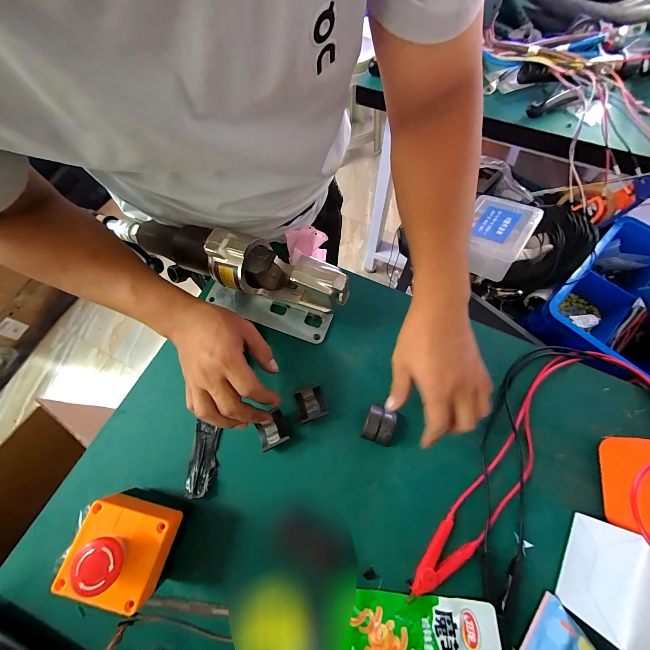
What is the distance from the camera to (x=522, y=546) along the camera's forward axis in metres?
0.290

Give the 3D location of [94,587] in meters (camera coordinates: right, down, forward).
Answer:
(-0.187, 0.213, 0.222)

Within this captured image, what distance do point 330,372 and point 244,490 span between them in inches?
6.73

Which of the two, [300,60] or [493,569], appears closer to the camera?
[300,60]

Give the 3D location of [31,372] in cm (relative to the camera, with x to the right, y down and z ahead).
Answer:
(-134.9, 22.0, 125.9)

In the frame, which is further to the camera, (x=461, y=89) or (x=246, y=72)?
(x=461, y=89)

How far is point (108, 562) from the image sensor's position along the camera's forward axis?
228mm

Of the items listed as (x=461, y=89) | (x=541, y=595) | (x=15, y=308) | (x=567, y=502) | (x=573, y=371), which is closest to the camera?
(x=461, y=89)

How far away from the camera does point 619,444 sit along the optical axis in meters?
0.297

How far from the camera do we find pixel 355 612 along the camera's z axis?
0.272 meters

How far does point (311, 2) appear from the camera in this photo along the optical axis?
158 millimetres

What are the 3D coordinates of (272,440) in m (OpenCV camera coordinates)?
(-0.061, 0.134, 0.319)

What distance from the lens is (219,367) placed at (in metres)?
0.263

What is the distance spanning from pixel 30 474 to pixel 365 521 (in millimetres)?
971

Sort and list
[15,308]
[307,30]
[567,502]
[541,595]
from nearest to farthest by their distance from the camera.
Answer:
[307,30] → [541,595] → [567,502] → [15,308]

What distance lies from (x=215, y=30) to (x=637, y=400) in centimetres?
54.5

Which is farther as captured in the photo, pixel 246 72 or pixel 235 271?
pixel 235 271

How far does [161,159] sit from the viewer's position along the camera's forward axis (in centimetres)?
20.8

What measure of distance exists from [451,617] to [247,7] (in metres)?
0.499

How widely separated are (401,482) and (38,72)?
1.420 ft

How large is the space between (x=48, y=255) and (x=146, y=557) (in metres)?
0.289

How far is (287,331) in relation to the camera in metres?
0.385

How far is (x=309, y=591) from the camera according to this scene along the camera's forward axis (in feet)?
0.906
